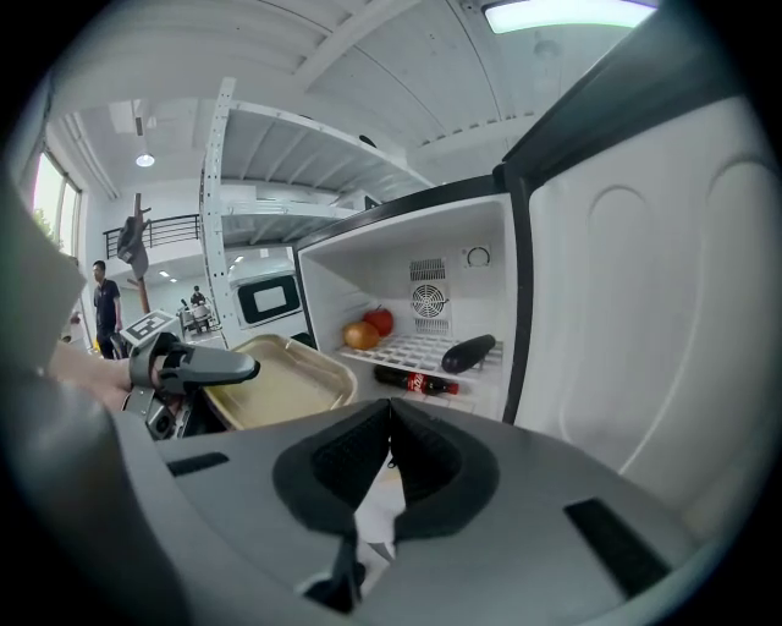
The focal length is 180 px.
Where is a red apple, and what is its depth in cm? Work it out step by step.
Position in the image: (380, 320)
Edges: (370, 310), (392, 330)
Apparent span = sqrt((392 - 370)^2 + (330 - 310)^2) = 30 px
True span ≈ 7.5 cm
Depth = focal length * true span / apparent span = 180 * 7.5 / 30 = 45.0 cm
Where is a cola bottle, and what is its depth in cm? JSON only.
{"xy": [416, 382], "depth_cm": 45.8}
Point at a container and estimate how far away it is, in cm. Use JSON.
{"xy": [287, 379], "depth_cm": 18.1}
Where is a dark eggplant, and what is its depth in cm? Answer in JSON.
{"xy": [469, 353], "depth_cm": 27.4}
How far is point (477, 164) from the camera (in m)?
2.531
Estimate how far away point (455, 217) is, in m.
0.200
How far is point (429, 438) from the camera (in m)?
0.071
